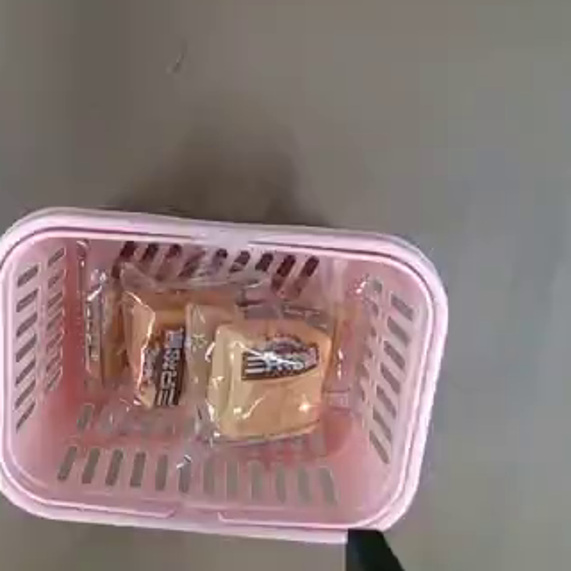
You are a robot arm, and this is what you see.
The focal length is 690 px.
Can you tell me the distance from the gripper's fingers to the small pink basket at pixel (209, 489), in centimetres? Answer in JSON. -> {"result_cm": 32.0}
